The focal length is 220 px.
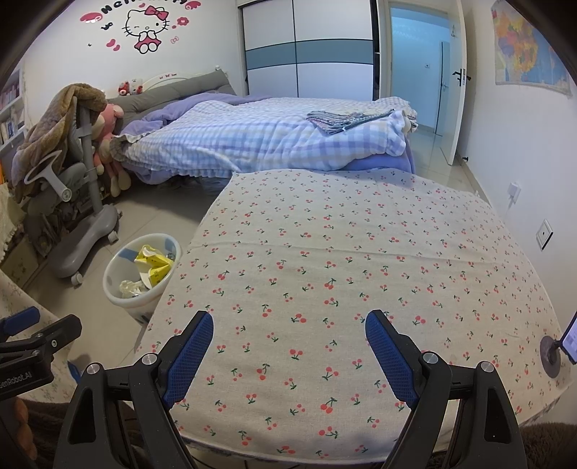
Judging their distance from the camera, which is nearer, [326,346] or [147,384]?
[147,384]

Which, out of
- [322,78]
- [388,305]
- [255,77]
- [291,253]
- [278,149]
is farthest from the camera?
[255,77]

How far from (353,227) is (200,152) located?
0.686 meters

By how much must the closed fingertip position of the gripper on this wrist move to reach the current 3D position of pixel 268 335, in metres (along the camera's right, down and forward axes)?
(-0.026, 0.055, 0.111)

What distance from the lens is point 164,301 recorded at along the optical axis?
288 millimetres

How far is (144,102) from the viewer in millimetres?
1184

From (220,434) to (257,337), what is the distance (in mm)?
119

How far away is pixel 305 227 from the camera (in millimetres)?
381

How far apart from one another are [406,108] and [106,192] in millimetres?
2302

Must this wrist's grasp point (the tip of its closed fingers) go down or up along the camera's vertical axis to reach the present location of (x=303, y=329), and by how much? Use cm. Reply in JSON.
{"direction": "down", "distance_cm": 4.9}

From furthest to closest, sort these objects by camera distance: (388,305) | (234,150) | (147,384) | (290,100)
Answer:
(290,100)
(234,150)
(388,305)
(147,384)

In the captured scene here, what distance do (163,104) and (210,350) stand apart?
1.995 m

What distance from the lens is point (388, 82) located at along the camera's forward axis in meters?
1.801

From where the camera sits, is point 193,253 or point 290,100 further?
point 290,100

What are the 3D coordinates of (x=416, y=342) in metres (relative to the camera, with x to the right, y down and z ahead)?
(0.148, 0.103, 0.216)

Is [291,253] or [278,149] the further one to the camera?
[278,149]

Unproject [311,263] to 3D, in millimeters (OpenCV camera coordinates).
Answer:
(31, 13, 319)

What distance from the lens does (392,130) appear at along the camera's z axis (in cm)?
44.2

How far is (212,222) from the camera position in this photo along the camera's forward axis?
0.428 metres

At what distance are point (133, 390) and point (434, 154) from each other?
103.17 inches

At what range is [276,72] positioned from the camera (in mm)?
2002

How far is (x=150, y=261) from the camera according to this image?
14.38 inches

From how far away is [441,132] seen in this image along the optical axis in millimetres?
2647

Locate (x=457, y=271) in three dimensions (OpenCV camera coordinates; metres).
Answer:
(0.275, 0.028, 0.291)

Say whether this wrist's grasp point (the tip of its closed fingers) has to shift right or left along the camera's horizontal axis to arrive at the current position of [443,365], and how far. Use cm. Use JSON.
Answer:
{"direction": "right", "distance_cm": 5.6}

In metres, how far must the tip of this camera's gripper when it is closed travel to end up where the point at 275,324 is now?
0.130

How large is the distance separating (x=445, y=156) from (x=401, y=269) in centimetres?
230.9
